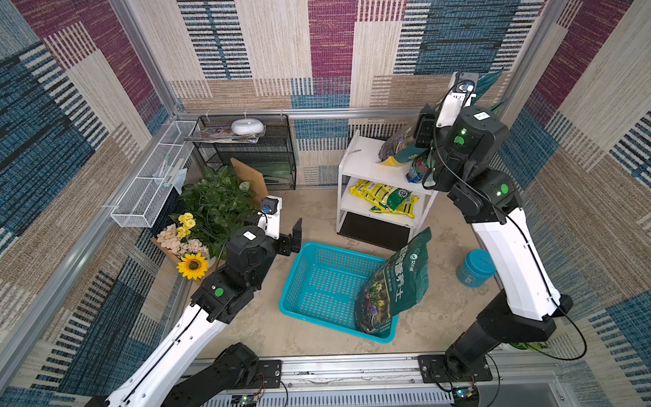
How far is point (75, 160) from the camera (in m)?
0.580
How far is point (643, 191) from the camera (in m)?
0.540
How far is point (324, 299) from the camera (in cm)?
89.5
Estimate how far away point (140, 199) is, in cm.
72.9
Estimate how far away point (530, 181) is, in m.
0.845
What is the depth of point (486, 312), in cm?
48.6
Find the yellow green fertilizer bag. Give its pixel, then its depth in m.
(377, 193), 0.886 m
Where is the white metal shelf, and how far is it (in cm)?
(376, 202), 89.1 cm
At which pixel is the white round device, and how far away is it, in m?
(246, 126), 0.878 m
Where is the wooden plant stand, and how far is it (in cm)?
(255, 178), 87.7 cm
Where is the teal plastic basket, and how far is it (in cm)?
(321, 283), 92.8 cm
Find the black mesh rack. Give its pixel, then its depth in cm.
(273, 155), 112.9 cm
